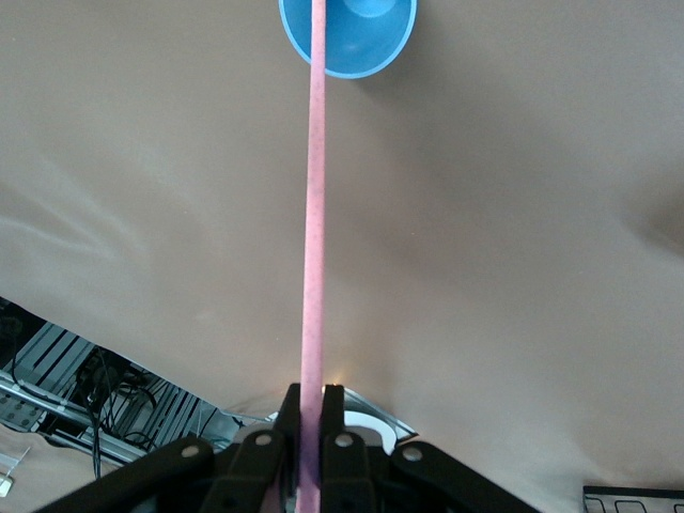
**Question:** depth from camera for pixel <261, 60>
**Answer:** 36.1 centimetres

**Question:** Pixel <464, 16> closer than pixel <212, 200>?
**Answer:** yes

**Question:** Which one is more in the foreground, pixel <179, 384> or pixel <447, 126>?
**Answer:** pixel <447, 126>

